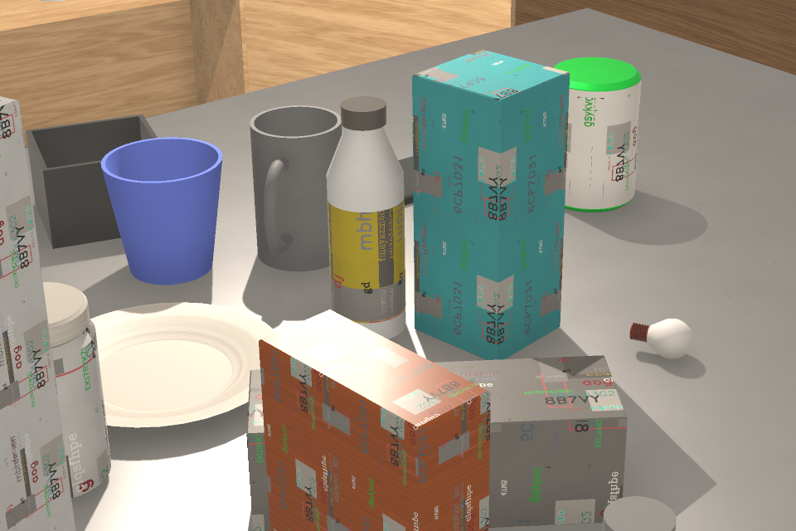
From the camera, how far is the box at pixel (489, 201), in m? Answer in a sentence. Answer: As far as I can tell, the box at pixel (489, 201) is 0.96 metres from the camera.
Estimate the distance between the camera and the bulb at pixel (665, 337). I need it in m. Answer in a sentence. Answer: The distance between the lens and the bulb at pixel (665, 337) is 0.99 metres.
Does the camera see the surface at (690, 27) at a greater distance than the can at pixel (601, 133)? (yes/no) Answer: Yes.
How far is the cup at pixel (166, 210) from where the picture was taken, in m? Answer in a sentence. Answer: The estimated depth of the cup at pixel (166, 210) from the camera is 1.08 metres.
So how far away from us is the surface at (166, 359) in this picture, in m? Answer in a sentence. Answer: From where the picture was taken, the surface at (166, 359) is about 1.01 metres away.
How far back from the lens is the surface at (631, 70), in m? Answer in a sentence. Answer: In this image, the depth of the surface at (631, 70) is roughly 1.20 metres.
